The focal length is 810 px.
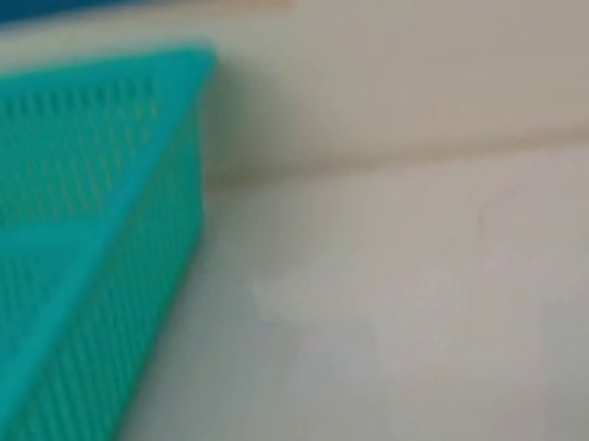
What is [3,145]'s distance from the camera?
0.529 metres

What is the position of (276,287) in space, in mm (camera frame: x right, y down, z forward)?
(-9, 37, 444)

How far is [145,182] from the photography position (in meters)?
0.355

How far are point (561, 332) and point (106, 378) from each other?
0.205 meters

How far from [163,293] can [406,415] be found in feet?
0.492

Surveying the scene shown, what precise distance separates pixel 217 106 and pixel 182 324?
16.1cm

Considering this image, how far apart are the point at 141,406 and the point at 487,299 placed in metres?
0.177

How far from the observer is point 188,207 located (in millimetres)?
460

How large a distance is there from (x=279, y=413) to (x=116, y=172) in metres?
0.225

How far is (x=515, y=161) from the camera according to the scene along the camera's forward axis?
50.0 centimetres

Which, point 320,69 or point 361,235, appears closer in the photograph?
point 361,235

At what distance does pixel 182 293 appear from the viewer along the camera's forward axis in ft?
1.501

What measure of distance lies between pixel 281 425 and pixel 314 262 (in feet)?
0.402

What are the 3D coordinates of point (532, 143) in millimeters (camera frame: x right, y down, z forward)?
(149, -47, 511)

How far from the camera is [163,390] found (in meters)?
0.391

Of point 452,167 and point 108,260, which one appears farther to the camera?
point 452,167

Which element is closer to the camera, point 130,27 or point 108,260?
point 108,260

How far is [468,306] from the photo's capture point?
395 mm

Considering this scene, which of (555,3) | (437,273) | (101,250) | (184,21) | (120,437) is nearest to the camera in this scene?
(101,250)

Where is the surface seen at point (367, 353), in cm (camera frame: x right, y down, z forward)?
(3.5, 6.4, 38.1)

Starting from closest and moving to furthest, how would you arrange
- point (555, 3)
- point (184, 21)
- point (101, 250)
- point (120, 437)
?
point (101, 250), point (120, 437), point (555, 3), point (184, 21)

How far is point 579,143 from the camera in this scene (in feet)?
1.641

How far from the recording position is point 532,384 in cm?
34.1
